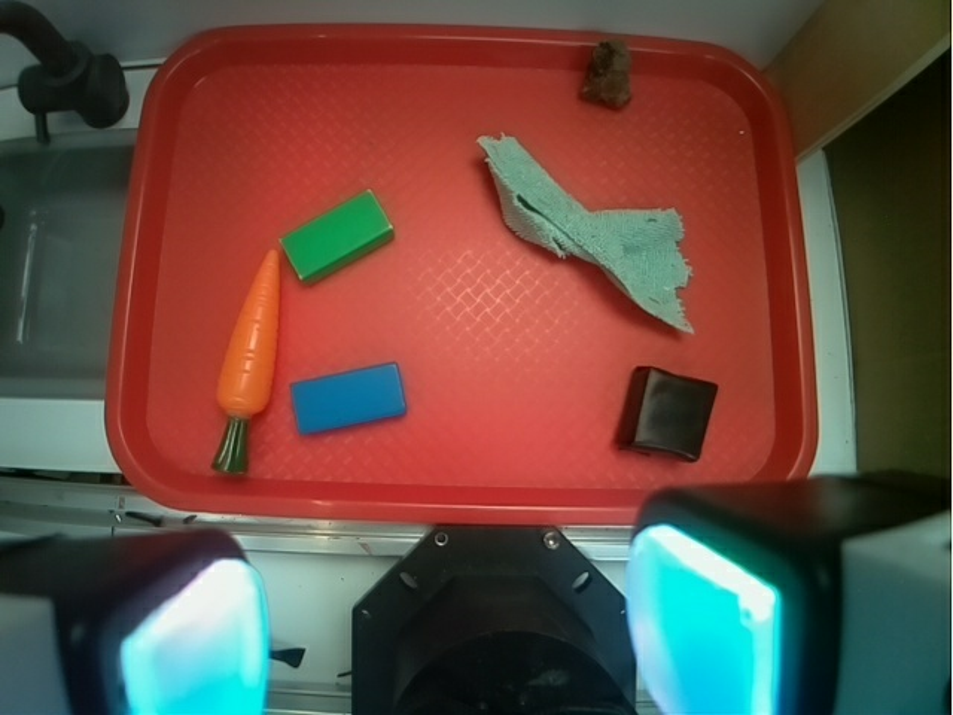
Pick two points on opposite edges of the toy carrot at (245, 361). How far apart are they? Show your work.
Physical size ≈ 2.6 cm
Opposite edges: (224, 358), (273, 365)
Size in the image = √((273 − 224)² + (365 − 358)²) = 49 px
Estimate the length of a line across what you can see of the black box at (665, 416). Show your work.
Physical size ≈ 4.2 cm
Opposite edges: (656, 452), (676, 376)
Size in the image = √((676 − 656)² + (452 − 376)²) = 79 px
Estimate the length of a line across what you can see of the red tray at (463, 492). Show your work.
Physical size ≈ 39.0 cm
Opposite edges: (121, 269), (806, 279)
Size in the image = √((806 − 121)² + (279 − 269)²) = 685 px
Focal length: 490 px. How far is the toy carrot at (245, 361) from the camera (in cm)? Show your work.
Depth = focal length × physical size / size in the image = 490 × 2.6 / 49 = 26.0 cm
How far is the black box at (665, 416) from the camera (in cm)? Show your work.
Depth = focal length × physical size / size in the image = 490 × 4.2 / 79 = 26.1 cm
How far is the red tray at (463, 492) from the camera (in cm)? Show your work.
Depth = focal length × physical size / size in the image = 490 × 39.0 / 685 = 27.9 cm
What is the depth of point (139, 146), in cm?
27.8
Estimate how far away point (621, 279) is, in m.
0.268
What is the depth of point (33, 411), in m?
0.280
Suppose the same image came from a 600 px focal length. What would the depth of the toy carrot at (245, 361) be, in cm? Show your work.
Depth = focal length × physical size / size in the image = 600 × 2.6 / 49 = 31.8 cm
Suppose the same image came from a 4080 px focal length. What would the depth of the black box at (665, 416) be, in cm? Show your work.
Depth = focal length × physical size / size in the image = 4080 × 4.2 / 79 = 216.9 cm
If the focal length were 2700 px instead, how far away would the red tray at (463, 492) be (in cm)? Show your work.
Depth = focal length × physical size / size in the image = 2700 × 39.0 / 685 = 153.7 cm
